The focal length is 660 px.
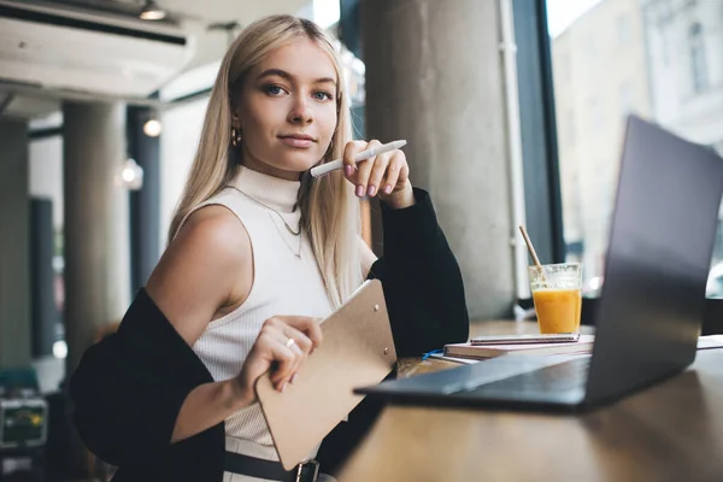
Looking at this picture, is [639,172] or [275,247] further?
[275,247]

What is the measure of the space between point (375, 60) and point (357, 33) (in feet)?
1.82

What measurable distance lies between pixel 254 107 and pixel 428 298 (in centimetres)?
53

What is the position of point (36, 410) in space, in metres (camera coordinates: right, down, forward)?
(-2.50, 1.30, 5.08)

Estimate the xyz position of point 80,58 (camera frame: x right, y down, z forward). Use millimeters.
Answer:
(-2041, -1325, 4781)

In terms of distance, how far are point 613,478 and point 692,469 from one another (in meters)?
0.06

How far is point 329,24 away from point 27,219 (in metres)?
5.44

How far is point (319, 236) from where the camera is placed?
4.56 feet

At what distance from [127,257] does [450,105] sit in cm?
490

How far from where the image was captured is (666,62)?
7.91ft

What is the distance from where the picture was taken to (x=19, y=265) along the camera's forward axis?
773cm

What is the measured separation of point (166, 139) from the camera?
7.00 m

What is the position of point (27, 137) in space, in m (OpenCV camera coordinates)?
(-3.93, -1.21, 7.74)

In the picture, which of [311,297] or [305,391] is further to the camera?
[311,297]

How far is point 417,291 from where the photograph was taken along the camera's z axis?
4.64ft

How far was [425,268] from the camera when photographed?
4.58 feet

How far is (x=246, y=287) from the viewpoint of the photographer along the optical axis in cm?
111

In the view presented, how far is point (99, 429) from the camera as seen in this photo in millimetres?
945

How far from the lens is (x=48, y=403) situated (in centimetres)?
582

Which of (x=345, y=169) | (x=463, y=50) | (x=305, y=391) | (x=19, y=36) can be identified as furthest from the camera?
(x=19, y=36)

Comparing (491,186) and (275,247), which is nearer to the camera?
(275,247)

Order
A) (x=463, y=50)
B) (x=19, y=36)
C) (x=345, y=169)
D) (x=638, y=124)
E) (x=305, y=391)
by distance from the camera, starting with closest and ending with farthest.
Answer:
(x=638, y=124) → (x=305, y=391) → (x=345, y=169) → (x=463, y=50) → (x=19, y=36)

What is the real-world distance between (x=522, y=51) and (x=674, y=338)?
2223 mm
